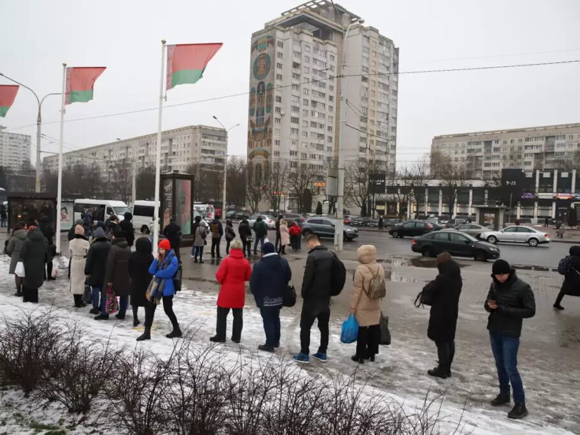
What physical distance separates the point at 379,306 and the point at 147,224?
2675cm

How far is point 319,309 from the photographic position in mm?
6103

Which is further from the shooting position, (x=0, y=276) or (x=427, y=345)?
(x=0, y=276)

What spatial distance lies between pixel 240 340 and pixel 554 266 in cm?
1769

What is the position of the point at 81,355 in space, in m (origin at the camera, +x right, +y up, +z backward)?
(-2.21, -1.46, -4.72)

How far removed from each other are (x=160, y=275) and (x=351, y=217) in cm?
5162

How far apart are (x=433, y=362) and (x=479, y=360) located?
81 cm

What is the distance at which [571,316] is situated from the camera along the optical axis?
10.2m

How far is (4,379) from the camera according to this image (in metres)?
4.55

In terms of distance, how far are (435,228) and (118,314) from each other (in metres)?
29.6

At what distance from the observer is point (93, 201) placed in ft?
117

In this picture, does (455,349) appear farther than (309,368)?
Yes

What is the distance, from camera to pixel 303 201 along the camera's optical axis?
67.0m

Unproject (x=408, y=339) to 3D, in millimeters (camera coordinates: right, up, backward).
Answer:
(2071, -2140, -7939)

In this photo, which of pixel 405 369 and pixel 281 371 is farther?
pixel 405 369

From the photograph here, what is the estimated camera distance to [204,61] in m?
13.1

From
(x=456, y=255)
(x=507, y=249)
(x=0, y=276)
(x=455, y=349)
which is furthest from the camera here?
(x=507, y=249)

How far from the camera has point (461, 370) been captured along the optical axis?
6.42 meters

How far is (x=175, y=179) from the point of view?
2178 centimetres

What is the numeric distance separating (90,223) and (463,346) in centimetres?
2079

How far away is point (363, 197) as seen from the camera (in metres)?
61.1

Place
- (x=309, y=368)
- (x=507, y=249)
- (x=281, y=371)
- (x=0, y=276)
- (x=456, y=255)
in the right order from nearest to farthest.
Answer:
(x=281, y=371) → (x=309, y=368) → (x=0, y=276) → (x=456, y=255) → (x=507, y=249)

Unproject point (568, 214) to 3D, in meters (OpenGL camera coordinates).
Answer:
(37.96, 0.43, -62.36)
